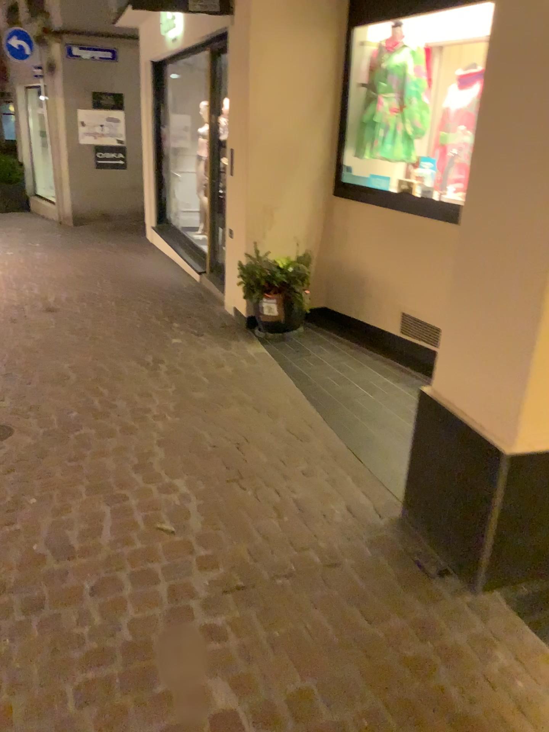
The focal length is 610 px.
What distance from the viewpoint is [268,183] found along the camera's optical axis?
179 inches

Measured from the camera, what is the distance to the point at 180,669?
1.64 m

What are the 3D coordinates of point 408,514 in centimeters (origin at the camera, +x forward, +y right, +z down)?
(228, 51, 59)

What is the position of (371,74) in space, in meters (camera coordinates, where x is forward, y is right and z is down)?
(4.20, 0.68, -1.96)

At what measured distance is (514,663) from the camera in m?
1.65

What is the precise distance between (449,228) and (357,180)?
106 cm

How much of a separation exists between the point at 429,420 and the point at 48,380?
2533mm

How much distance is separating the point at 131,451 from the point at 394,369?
1.84 meters

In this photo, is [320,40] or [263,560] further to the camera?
[320,40]

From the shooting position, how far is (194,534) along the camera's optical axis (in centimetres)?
223

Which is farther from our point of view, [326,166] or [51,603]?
[326,166]

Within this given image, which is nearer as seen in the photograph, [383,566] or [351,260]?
[383,566]

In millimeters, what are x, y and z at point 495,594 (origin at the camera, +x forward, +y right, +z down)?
(1894, 691, 740)

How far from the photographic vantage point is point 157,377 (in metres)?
3.80

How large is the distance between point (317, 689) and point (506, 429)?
88cm

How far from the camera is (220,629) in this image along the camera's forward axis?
70.2 inches

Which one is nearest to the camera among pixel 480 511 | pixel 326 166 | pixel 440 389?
pixel 480 511

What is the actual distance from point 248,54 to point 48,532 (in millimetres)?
3462

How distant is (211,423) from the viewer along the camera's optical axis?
10.4 feet

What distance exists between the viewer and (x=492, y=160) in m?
1.74

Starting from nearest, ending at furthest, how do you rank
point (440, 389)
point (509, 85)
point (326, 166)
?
1. point (509, 85)
2. point (440, 389)
3. point (326, 166)

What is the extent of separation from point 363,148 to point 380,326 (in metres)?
1.27

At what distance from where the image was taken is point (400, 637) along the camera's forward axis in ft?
5.72
